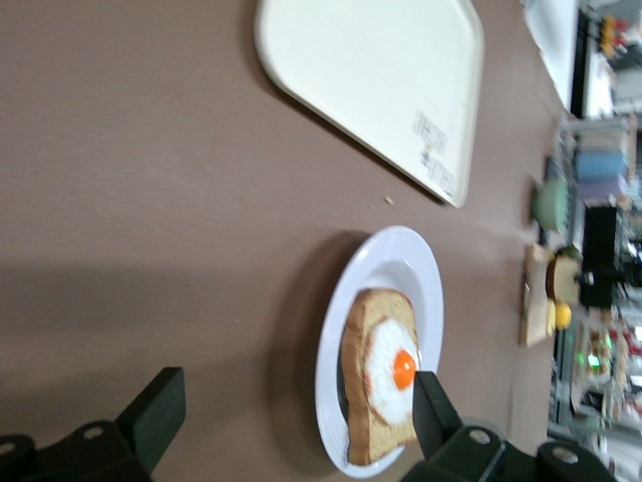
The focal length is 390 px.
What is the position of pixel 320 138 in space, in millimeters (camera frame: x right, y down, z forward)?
(-3, -85, 307)

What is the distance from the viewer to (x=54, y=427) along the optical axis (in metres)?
0.174

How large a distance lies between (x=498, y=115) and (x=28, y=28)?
678 millimetres

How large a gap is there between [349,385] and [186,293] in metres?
0.161

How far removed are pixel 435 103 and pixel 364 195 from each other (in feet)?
0.617

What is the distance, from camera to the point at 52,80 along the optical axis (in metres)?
0.166

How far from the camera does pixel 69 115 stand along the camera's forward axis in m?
0.172

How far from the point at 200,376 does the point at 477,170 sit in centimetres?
52.4

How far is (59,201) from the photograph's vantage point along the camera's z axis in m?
0.171

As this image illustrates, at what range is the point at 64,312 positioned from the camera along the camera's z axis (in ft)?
0.572

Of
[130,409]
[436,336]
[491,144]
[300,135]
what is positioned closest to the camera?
[130,409]

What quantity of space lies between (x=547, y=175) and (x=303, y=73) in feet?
3.151

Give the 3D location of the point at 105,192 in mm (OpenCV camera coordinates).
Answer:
(-105, -25, 185)

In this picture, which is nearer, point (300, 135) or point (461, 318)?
point (300, 135)

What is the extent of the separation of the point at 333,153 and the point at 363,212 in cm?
6.6

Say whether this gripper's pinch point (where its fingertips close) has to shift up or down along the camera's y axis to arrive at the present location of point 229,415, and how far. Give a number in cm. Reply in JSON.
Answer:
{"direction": "down", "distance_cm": 4.8}

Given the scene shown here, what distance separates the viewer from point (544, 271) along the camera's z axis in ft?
3.206

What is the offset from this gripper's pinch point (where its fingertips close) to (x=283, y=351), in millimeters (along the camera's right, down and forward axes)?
(-20, 16, 123)

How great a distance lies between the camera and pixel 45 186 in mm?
166

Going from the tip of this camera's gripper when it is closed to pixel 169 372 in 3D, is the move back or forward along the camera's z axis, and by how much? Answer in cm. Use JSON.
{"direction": "back", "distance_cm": 2.1}

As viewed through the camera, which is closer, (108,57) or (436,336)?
(108,57)

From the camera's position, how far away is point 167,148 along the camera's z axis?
20.8cm

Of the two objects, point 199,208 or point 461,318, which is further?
point 461,318

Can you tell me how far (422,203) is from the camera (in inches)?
17.99

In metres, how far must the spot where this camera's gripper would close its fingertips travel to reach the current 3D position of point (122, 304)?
0.101

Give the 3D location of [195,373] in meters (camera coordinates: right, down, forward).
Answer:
(-0.076, 0.075, 0.229)

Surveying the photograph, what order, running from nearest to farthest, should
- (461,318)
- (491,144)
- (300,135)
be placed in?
(300,135) → (461,318) → (491,144)
